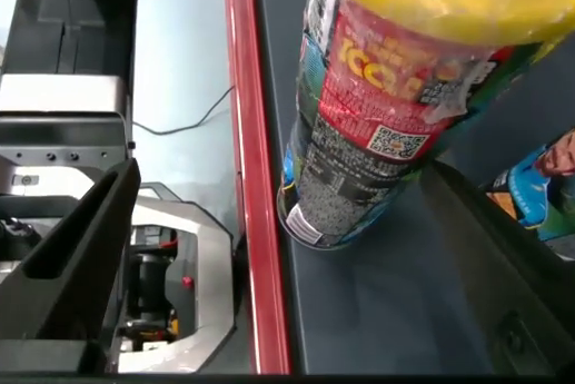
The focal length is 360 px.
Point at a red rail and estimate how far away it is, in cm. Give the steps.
Position in the image: (251, 185)
Edge pixels: (243, 180), (272, 177)
Span in the image = √((272 − 243)² + (180 − 177)²) = 29 px
Actual span ≈ 2.5 cm
Distance = focal length × actual span / span in the image = 360 × 2.5 / 29 = 31.0 cm
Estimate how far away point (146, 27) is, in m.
1.487
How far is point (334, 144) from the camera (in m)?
0.121
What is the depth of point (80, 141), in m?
0.427
